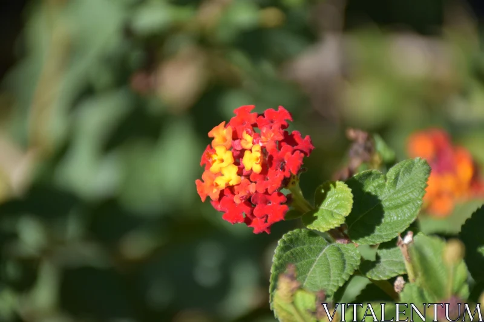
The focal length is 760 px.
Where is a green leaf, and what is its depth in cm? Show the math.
Position in the image: (314, 261)
Edge pixels: (273, 258), (357, 265)
Span in the image = sqrt((357 - 273)^2 + (265 - 258)^2) = 84 px
Actual span ≈ 2.1 cm
Depth = focal length * actual span / span in the image = 760 * 2.1 / 84 = 19.0 cm
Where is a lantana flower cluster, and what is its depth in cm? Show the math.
Position in the image: (252, 167)
Edge pixels: (233, 222), (273, 109)
Span in the image = sqrt((273 - 233)^2 + (222 - 109)^2) = 120 px
Actual span ≈ 3.0 cm
Depth = focal length * actual span / span in the image = 760 * 3.0 / 120 = 19.0 cm
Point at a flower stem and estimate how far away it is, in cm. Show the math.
Position in the image: (309, 207)
Edge pixels: (288, 183), (343, 243)
Span in the image = sqrt((343 - 288)^2 + (243 - 183)^2) = 81 px
Actual span ≈ 2.1 cm
Depth = focal length * actual span / span in the image = 760 * 2.1 / 81 = 19.7 cm
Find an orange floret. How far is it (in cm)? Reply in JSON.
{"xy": [209, 186], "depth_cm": 19.5}
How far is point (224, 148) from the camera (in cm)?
19.4
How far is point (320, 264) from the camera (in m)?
0.185
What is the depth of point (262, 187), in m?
0.185
